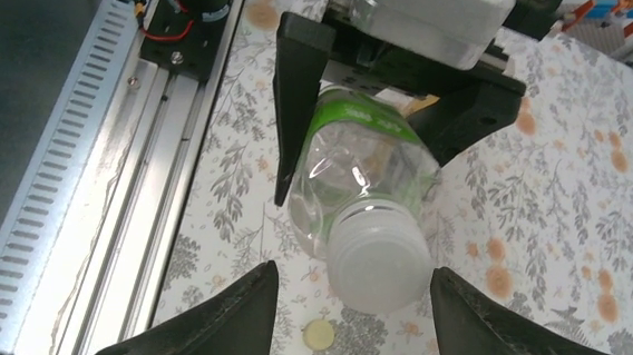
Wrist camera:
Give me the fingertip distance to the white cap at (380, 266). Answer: 17mm
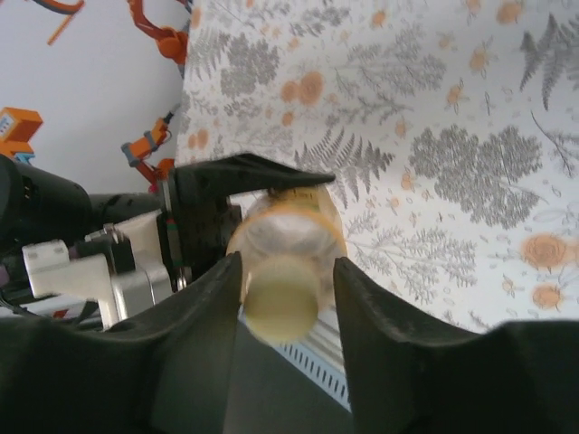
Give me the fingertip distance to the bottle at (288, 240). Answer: 19mm
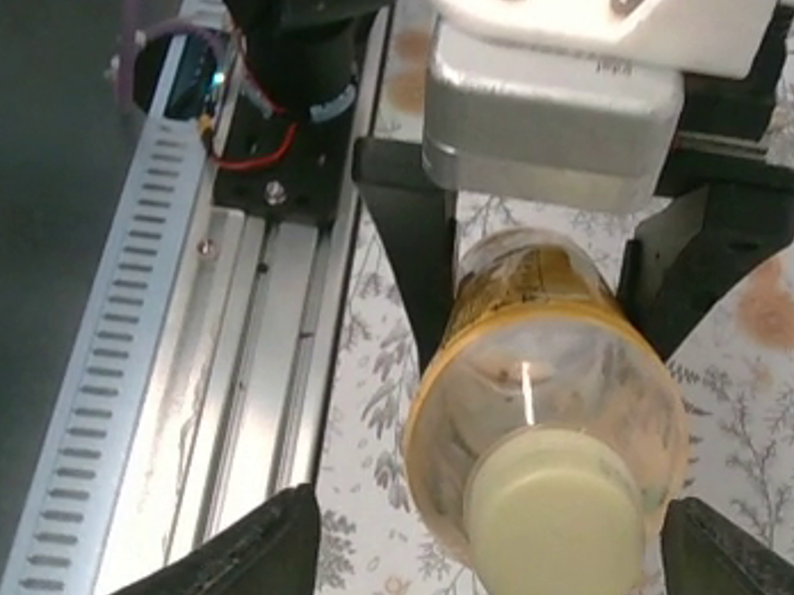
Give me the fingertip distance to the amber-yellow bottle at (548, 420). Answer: 25mm
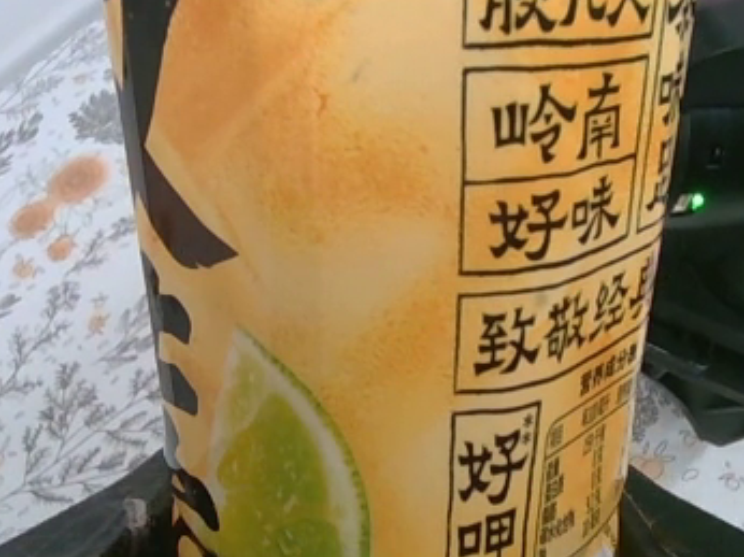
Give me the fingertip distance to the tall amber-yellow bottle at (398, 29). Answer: 98mm
